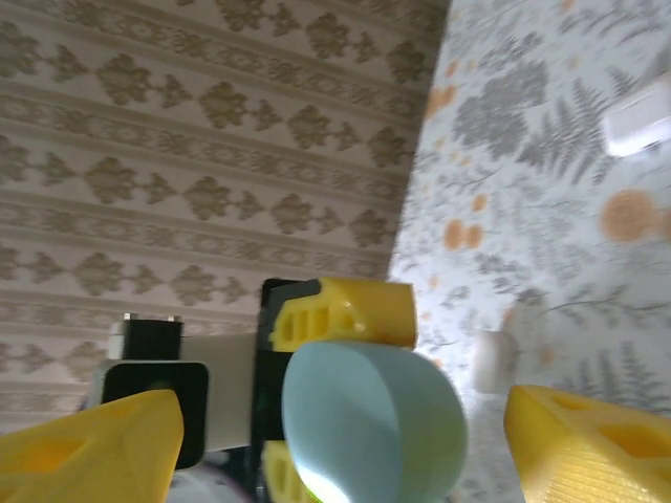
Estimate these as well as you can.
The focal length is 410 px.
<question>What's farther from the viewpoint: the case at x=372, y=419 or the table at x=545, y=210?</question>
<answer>table</answer>
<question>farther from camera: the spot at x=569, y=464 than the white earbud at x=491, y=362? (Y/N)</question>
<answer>N.</answer>
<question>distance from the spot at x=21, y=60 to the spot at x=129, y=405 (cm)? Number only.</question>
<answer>64.5</answer>
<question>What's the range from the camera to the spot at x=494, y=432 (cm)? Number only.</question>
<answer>39.4</answer>
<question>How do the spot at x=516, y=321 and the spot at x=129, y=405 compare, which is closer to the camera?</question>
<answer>spot at x=129, y=405</answer>
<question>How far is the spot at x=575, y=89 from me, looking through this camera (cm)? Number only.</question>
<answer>36.4</answer>
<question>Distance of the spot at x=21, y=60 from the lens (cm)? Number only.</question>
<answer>52.9</answer>
